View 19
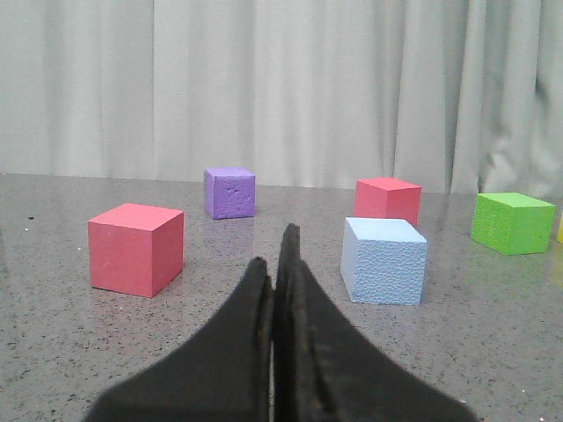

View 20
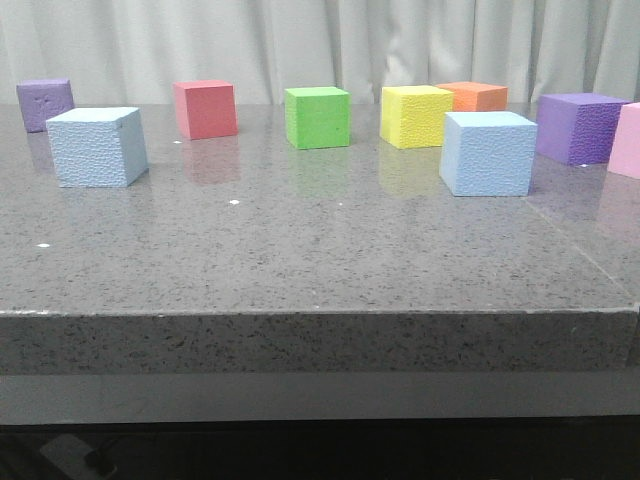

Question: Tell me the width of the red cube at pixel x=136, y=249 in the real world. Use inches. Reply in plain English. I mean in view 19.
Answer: Somewhere near 3.2in.

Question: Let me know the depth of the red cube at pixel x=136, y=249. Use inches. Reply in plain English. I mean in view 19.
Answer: Somewhere near 14.2in.

